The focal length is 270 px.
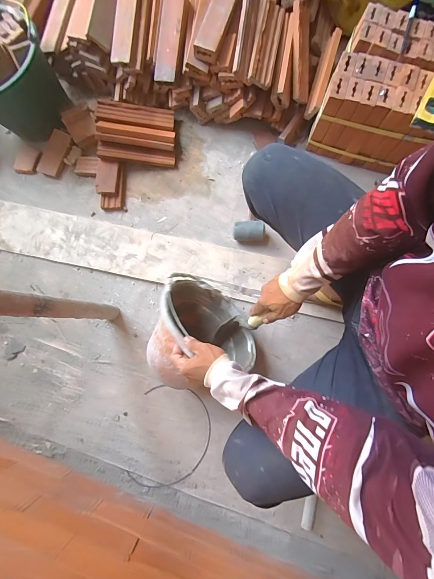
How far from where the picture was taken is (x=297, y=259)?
53.0 cm

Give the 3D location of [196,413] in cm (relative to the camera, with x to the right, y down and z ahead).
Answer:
(-5.3, 33.4, 75.2)

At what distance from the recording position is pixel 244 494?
0.47 metres

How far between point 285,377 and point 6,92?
1.10 m

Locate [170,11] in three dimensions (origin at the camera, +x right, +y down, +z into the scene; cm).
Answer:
(-12.3, -74.7, 72.3)

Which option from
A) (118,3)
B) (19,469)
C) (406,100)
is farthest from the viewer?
(118,3)

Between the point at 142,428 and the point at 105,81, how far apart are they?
1057mm

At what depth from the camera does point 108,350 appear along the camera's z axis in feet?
2.61

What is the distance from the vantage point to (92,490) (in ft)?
2.29

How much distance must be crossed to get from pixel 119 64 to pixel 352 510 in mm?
1093

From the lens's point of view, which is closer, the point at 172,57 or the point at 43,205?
the point at 172,57

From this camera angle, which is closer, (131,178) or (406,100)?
(406,100)

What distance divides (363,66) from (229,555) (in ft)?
3.90

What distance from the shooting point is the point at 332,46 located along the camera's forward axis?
765mm

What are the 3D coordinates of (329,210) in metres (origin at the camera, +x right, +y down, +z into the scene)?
(0.206, -0.146, 0.490)

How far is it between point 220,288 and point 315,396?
0.44 metres

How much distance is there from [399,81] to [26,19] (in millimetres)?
978

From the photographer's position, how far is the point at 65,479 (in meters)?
0.70

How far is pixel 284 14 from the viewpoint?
72.7cm

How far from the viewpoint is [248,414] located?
42.3 cm

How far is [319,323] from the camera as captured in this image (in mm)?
769

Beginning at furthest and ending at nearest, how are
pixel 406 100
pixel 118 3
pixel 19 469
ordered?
1. pixel 118 3
2. pixel 19 469
3. pixel 406 100
